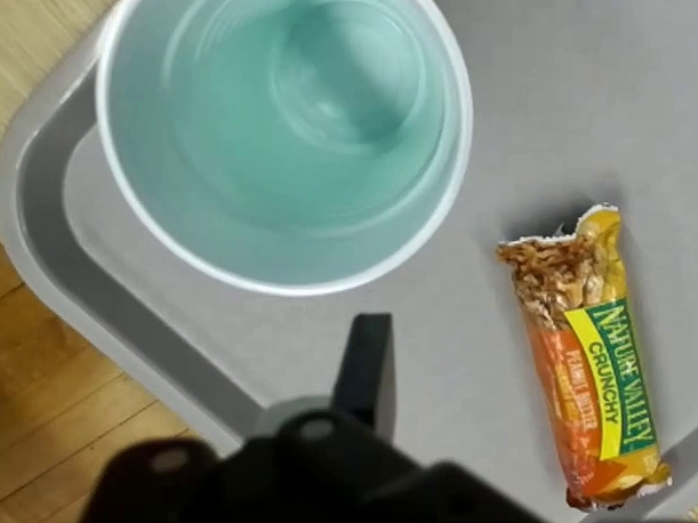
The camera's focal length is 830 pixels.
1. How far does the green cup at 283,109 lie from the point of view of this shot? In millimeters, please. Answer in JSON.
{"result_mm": 326}
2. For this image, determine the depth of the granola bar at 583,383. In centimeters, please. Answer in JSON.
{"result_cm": 32}
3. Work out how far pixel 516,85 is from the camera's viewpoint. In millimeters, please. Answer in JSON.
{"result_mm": 313}
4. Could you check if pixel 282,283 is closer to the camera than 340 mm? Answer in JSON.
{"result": true}
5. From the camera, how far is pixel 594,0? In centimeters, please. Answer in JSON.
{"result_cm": 30}
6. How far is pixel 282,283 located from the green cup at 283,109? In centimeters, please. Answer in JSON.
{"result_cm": 12}
